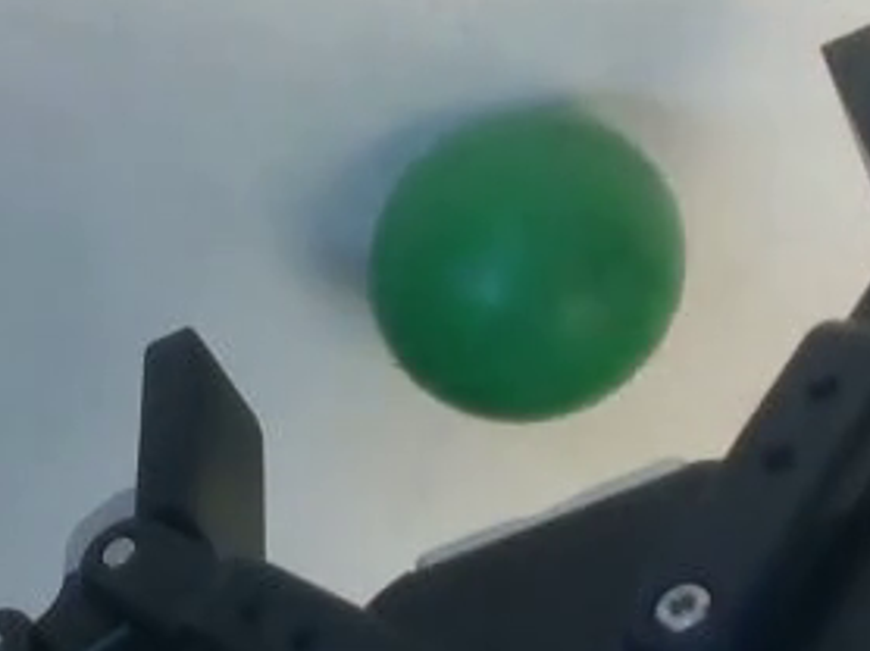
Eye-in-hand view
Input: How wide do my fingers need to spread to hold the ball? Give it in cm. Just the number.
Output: 4.4
